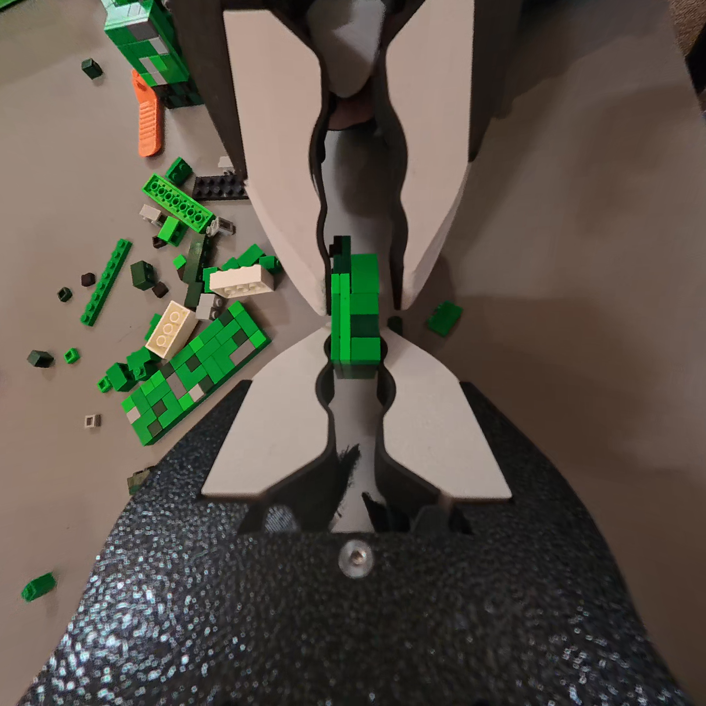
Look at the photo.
further back: the spot at (93, 632) or the spot at (32, 66):
The spot at (32, 66).
the spot at (334, 439) observed depth:
3 in.
the spot at (580, 260) camera distance:
6 in.
farther object (the spot at (126, 484) | the spot at (578, 405)):
The spot at (126, 484).
viewer distance to the spot at (327, 305):
5 in.
